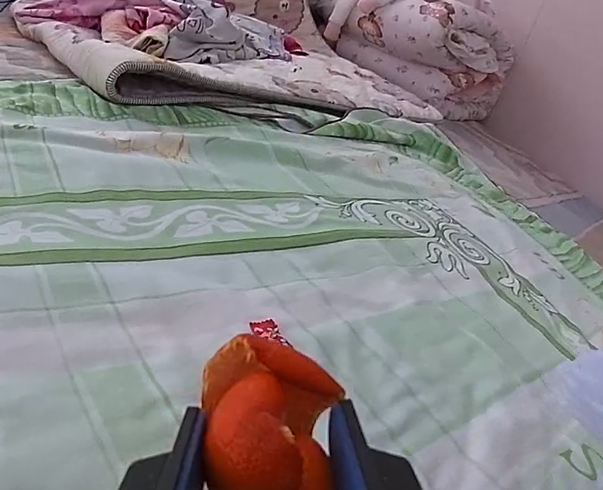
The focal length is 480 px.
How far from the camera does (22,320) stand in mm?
251

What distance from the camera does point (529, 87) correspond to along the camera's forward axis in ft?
5.331

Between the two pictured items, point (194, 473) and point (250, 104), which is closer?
point (194, 473)

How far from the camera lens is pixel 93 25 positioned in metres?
0.897

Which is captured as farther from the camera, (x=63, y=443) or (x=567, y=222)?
(x=567, y=222)

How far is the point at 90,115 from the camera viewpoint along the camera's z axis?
1.841 feet

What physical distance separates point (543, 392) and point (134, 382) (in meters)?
0.357

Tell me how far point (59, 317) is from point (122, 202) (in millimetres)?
163

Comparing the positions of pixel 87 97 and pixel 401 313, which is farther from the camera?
pixel 87 97

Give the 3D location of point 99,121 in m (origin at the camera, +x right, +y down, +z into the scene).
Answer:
(-0.250, -0.162, 0.549)

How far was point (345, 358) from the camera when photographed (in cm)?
33.8

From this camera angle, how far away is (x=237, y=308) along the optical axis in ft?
1.125

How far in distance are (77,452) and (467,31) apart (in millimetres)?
1546

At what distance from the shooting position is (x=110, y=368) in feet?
0.822

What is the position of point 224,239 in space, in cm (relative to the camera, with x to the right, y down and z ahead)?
(-6.7, -0.5, 41.6)

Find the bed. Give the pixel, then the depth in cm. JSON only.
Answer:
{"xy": [127, 270], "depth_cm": 33.1}

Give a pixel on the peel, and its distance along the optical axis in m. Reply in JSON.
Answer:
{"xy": [275, 464], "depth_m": 0.094}

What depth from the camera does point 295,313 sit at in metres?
0.362

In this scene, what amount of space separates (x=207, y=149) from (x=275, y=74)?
40.7 centimetres
